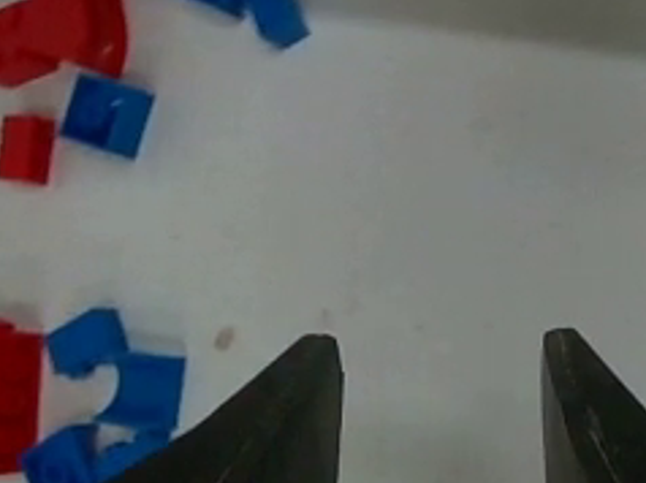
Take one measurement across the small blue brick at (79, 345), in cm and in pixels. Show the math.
Physical span ≈ 1.8 cm
Edge pixels: (50, 359), (124, 326)
Span in pixels = sqrt((124 - 50)^2 + (359 - 326)^2) = 81 px
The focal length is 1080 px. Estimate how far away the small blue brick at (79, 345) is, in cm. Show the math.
Distance = focal length * physical span / span in pixels = 1080 * 1.8 / 81 = 24.0 cm
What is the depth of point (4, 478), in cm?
24.5
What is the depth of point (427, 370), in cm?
21.3
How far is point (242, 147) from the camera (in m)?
0.23
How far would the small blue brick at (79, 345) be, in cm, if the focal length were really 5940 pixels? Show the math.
Distance = focal length * physical span / span in pixels = 5940 * 1.8 / 81 = 132.0 cm
